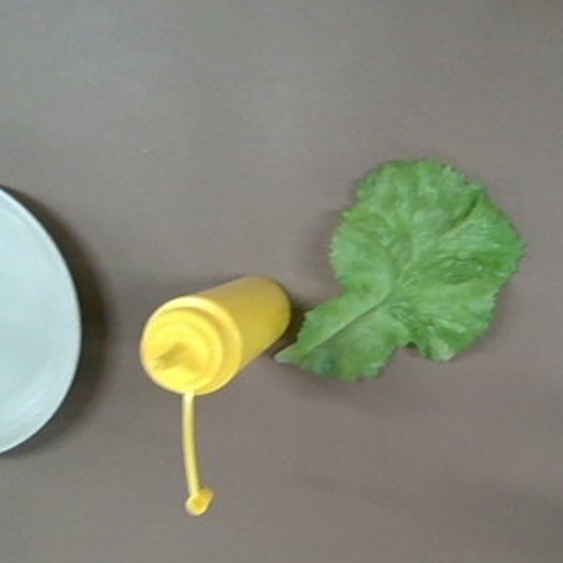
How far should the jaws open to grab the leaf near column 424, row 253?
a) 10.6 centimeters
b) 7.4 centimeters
a
